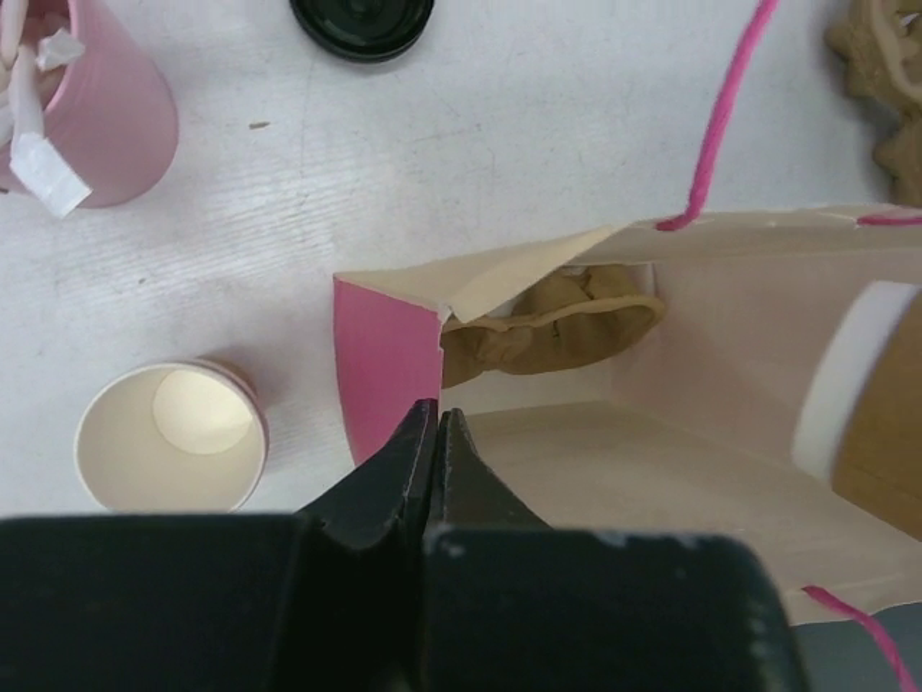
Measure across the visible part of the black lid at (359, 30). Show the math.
Actual size ≈ 6.9 cm
Opposite edges: (306, 30), (421, 30)
Size in the image = 421 - 306 = 115 px
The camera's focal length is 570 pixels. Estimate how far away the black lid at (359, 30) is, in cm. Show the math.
Distance = focal length * actual size / size in the image = 570 * 6.9 / 115 = 34.2 cm
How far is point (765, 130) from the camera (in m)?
0.451
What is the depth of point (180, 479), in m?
0.329
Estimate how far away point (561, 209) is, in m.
0.418
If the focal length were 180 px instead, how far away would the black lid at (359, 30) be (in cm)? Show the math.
Distance = focal length * actual size / size in the image = 180 * 6.9 / 115 = 10.8 cm
